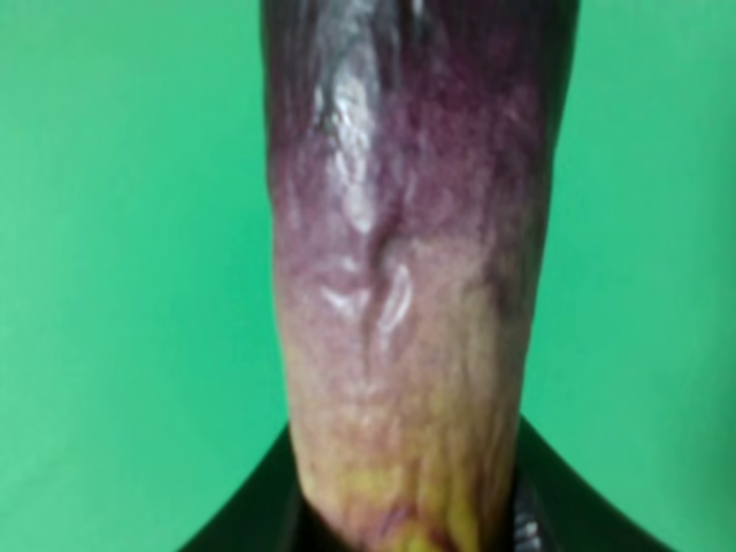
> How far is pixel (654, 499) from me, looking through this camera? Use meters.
0.252
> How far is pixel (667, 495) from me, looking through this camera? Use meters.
0.252
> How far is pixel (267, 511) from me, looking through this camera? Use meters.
0.076
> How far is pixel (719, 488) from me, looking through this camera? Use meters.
0.250
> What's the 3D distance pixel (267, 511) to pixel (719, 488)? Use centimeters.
22.4
